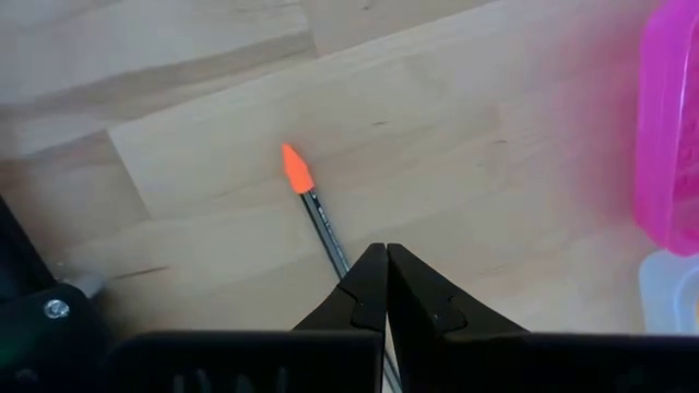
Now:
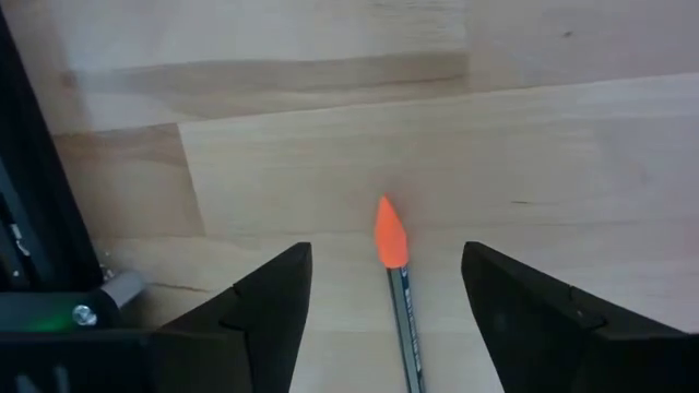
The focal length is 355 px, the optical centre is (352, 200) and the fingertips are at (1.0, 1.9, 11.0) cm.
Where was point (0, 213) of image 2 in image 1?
out of view
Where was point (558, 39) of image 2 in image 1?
[363, 12]
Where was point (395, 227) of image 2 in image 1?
[299, 163]
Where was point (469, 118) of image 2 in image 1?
[324, 74]
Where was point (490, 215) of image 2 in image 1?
[361, 137]
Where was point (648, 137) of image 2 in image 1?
[438, 60]
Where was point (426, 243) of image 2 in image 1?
[323, 170]
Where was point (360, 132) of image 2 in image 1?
[252, 102]
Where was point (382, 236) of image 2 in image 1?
[290, 172]
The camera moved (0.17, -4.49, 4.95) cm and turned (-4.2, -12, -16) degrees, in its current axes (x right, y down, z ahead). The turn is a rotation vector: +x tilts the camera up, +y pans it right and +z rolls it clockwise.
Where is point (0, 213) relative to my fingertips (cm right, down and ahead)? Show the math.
In image 1: out of view, so can't triangulate
Depth by eye ≈ 13.7 cm
Right of the camera ≈ -13.8 cm
Down from the camera ≈ 0.5 cm
Offset = (right, down, depth) - fingertips = (-13.8, 0.5, 13.7) - (1.0, 1.9, 11.0) = (-14.8, -1.4, 2.7) cm
Between the fingers? no
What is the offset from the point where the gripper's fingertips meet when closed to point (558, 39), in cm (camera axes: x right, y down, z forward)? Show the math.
In image 1: (363, 12)
Lens distortion: small
Without the rotation = (363, 12) rotated by (4.2, 12, 16) degrees = (501, -10)
Shift in x = 501 - 558 = -57 px
Pixels from centre = 501 - 352 = 149 px
Depth = (focal length · move right - pixels from centre · move ahead) / shift = (355 · 0.17 - 149 · 4.95) / (-57) = (60.35 - 737.55) / (-57) = -677.2 / (-57) = 11.9 cm
Right of the camera = (x - centre x) · depth / focal length = (558 - 352) · 11.9 / 355 = 6.9 cm
Down from the camera = (y - centre y) · depth / focal length = (39 - 200) · 11.9 / 355 = -5.4 cm
Offset = (right, down, depth) - fingertips = (6.9, -5.4, 11.9) - (1.0, 1.9, 11.0) = (5.9, -7.3, 0.9) cm
Between the fingers? no
